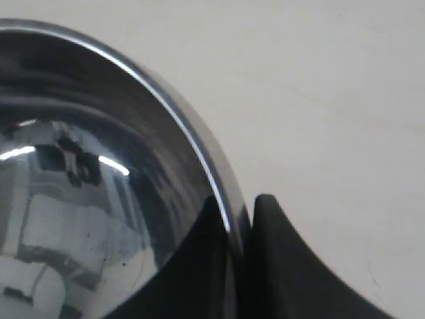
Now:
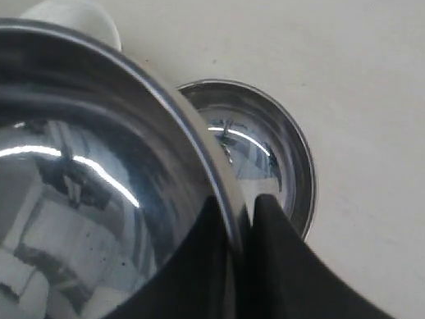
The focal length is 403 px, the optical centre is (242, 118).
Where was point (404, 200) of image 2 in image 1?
hidden
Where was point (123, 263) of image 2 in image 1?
moved
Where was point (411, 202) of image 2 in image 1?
hidden
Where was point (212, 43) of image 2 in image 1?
hidden
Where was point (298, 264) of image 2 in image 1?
on the gripper
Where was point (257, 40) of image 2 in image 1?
hidden
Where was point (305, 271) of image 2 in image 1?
on the gripper
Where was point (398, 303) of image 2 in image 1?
out of view
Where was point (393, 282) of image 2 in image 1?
out of view
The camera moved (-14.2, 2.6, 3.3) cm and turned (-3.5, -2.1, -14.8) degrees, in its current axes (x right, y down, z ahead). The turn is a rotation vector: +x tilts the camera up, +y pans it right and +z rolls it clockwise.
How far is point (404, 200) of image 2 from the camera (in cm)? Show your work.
Match in image 1: hidden, so can't triangulate
Estimated depth ≈ 27.8 cm
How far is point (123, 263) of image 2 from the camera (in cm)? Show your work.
Match in image 1: it moved, so can't triangulate
Estimated depth ≈ 14.4 cm
